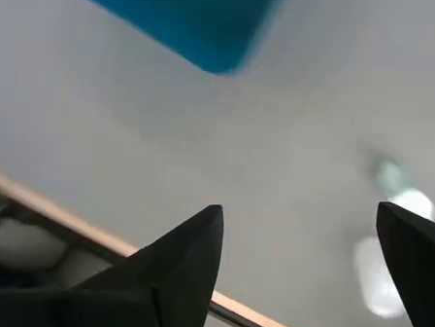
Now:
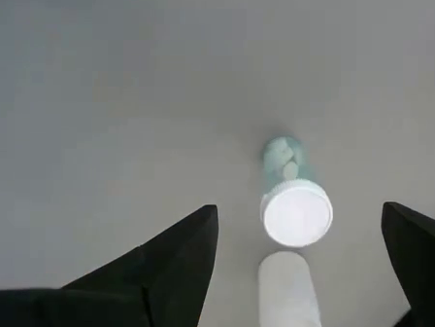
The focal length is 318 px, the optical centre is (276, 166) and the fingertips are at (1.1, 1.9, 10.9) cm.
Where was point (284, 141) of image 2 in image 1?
[391, 167]
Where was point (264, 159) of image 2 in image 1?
[377, 178]
